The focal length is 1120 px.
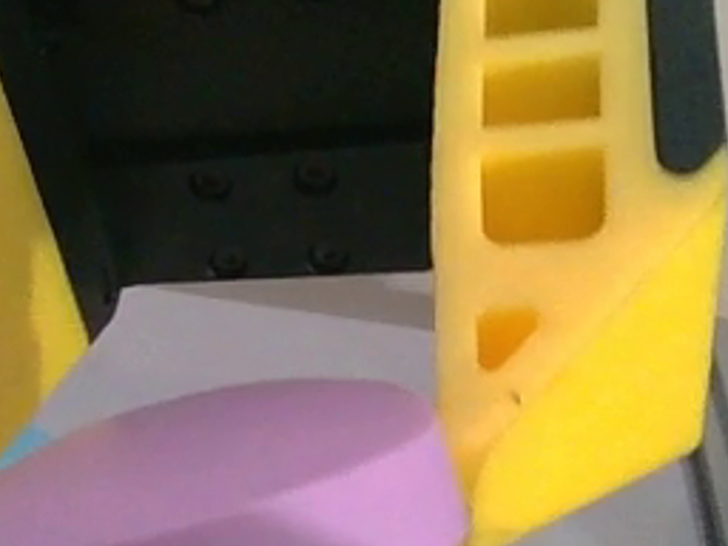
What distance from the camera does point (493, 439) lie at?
0.297 ft

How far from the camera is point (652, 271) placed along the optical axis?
0.097m

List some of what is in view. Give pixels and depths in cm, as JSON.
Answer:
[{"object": "lid", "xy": [189, 518], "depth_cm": 6.0}]

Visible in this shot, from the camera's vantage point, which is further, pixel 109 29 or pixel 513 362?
pixel 109 29

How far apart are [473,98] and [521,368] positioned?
0.028 m

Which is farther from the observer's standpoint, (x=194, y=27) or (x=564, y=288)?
(x=194, y=27)

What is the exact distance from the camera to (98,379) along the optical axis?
61.2 cm

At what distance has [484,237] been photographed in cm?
10.0

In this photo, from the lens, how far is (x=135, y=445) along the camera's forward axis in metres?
0.079

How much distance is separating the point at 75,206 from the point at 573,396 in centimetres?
9.0

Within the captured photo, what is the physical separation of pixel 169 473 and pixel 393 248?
10.4 cm

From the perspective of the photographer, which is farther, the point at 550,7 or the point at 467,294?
the point at 550,7

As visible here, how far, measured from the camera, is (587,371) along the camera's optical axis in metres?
0.095

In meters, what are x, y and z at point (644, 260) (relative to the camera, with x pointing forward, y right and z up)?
(0.097, 0.023, 0.001)

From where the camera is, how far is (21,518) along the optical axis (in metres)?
0.068

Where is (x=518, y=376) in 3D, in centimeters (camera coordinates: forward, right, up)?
(9.3, 1.2, -0.8)

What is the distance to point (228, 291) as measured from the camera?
71.7cm
